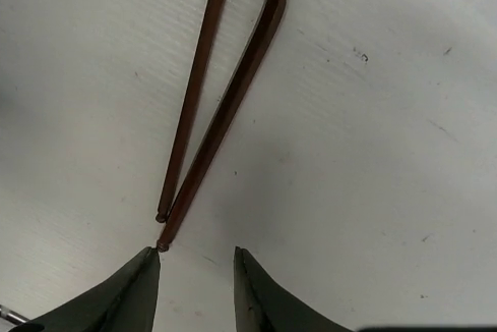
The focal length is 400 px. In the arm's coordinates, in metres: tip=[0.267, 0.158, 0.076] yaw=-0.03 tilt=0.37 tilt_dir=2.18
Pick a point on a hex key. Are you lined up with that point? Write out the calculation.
Hex key: pixel (251, 62)
Spot straight below the gripper: (229, 173)
Error right in the picture ~ 0.008 m
Error up in the picture ~ 0.056 m
Picture right, in the arm's axes = (cos(yaw), sin(yaw)) = (cos(-0.03), sin(-0.03)) = (1.000, -0.030)
Picture up, in the arm's axes = (-sin(yaw), cos(yaw)) = (0.030, 1.000)
Move = error right * picture right + error up * picture up = 0.008 * (1.000, -0.030) + 0.056 * (0.030, 1.000) = (0.010, 0.056) m
Target = tip + move = (0.267, 0.158) + (0.010, 0.056) = (0.277, 0.214) m
Distance to move = sqrt(0.010**2 + 0.056**2) = 0.057 m
Lined up (within 0.02 m)? 0.057 >= 0.02, so no
